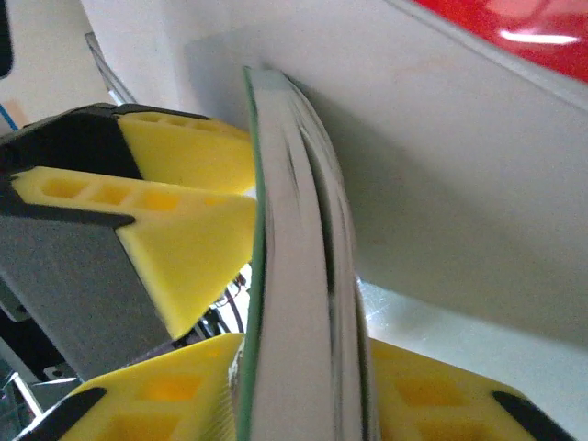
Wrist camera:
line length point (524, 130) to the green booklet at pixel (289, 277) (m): 0.048
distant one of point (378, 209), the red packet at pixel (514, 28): point (378, 209)
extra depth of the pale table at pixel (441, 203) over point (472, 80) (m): 0.021
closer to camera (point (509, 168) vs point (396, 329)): point (509, 168)
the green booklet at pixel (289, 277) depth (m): 0.065
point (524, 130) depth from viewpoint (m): 0.061
